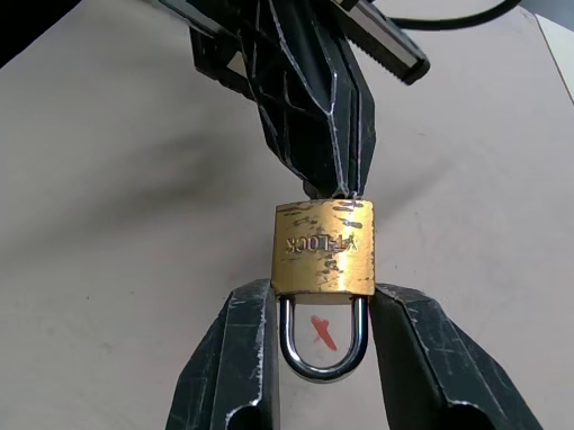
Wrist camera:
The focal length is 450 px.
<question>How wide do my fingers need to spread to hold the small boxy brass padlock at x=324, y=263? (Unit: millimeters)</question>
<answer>23 mm</answer>
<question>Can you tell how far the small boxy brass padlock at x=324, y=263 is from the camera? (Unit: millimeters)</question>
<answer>104 mm</answer>
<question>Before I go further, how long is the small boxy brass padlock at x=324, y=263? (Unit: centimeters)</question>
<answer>4.3 cm</answer>
